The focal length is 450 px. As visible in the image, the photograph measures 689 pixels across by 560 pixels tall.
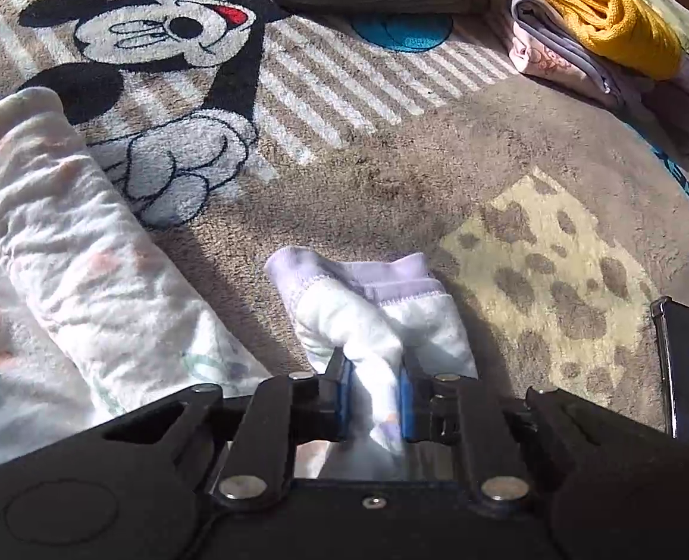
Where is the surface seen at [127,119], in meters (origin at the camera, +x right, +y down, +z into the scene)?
(-0.119, -0.084, 0.208)

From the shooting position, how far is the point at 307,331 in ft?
0.520

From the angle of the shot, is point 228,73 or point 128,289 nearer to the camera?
point 128,289

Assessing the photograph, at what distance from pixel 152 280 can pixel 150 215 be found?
4.7 centimetres

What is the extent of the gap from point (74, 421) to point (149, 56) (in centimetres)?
21.2

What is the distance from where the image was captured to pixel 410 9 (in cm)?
33.3

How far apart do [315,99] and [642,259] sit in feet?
0.863

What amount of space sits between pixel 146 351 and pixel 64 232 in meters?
0.061

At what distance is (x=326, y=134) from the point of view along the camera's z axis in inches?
9.58

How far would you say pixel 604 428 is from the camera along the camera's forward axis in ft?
0.244

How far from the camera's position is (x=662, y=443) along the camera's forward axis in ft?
0.206

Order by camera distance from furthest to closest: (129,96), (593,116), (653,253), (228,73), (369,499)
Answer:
(593,116) → (653,253) → (228,73) → (129,96) → (369,499)

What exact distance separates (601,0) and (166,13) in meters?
0.367

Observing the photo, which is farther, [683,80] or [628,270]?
[683,80]

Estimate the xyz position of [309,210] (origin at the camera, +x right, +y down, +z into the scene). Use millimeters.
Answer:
(-17, -34, 216)

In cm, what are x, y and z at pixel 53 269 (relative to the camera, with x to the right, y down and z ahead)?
(-11.6, -0.3, 14.9)

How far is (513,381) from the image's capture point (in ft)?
0.666

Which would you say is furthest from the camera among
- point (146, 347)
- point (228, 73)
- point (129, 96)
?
point (228, 73)

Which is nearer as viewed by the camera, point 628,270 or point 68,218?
point 68,218

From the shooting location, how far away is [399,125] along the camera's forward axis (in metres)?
0.267

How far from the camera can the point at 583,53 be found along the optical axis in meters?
0.344

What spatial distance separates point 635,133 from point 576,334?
0.970 ft

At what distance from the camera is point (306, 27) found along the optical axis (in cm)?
28.6
